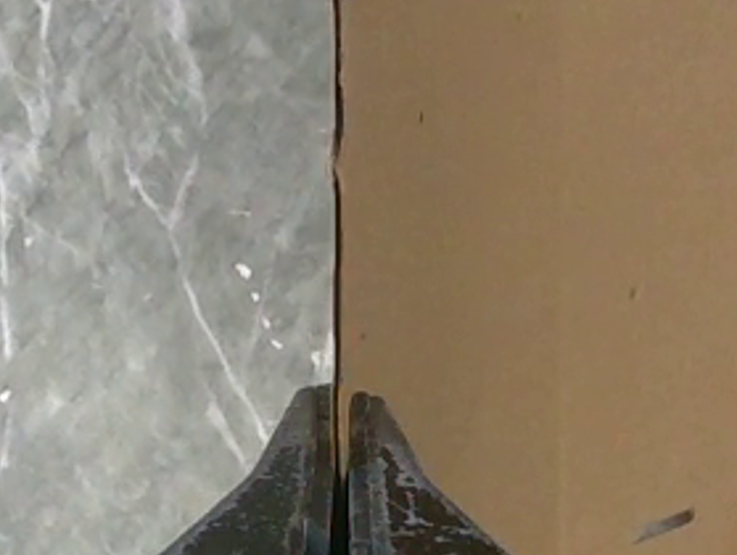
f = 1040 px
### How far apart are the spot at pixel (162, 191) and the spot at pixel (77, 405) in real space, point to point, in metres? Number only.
0.090

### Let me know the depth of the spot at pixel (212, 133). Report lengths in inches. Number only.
15.8

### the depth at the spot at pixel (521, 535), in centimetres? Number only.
31.2

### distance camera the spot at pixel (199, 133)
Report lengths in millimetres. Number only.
402

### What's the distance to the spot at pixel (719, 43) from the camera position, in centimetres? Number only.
33.2

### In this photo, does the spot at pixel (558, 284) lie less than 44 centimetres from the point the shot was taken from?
Yes.

